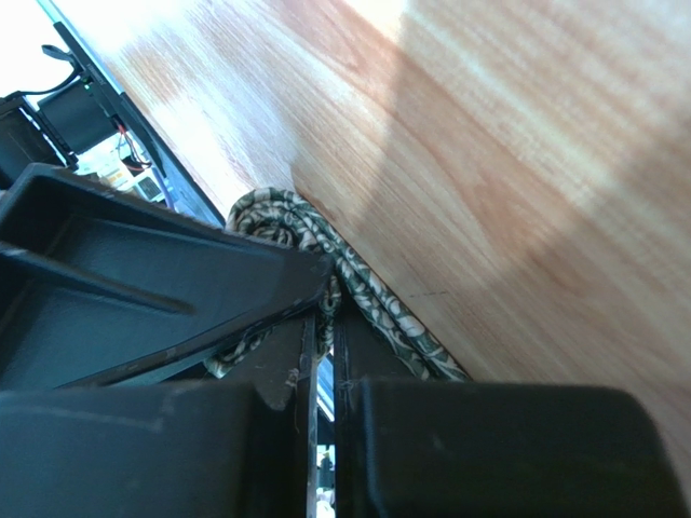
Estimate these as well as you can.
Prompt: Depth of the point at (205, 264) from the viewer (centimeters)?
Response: 12

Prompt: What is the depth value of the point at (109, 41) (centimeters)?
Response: 27

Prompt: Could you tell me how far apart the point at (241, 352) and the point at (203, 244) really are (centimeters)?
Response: 3

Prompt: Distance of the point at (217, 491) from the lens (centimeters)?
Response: 3

